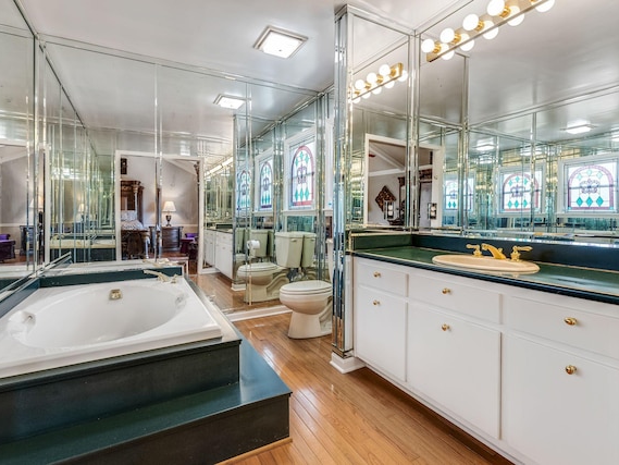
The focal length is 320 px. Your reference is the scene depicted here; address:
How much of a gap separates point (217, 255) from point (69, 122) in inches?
75.0

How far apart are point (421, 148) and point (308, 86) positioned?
156cm

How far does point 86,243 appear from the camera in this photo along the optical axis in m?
2.98

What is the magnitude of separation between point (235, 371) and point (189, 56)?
8.74ft

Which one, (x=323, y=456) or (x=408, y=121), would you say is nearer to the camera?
(x=323, y=456)

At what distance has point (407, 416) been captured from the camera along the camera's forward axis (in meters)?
1.72

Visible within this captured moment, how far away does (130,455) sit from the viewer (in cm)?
119

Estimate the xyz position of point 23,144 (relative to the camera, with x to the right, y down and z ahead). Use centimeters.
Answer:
(-186, -57, 205)

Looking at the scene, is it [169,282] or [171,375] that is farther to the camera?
[169,282]

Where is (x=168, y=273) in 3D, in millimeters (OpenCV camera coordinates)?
(-1187, 346, 2651)

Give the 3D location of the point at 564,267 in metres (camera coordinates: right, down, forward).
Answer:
(1.25, 0.17, 1.57)

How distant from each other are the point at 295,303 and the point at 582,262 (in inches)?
74.2

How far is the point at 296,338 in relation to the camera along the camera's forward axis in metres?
2.78

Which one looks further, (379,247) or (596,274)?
(379,247)

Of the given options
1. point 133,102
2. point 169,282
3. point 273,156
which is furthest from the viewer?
point 273,156

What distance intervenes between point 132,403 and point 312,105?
128 inches

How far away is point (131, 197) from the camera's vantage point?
2.97m

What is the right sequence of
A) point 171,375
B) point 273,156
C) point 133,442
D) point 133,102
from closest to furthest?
point 133,442 → point 171,375 → point 133,102 → point 273,156

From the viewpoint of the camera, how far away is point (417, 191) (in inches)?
101

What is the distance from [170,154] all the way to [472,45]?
2.67m

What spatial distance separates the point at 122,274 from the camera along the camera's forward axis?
248 centimetres

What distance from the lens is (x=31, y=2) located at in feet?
6.74

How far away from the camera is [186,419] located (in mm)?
1294
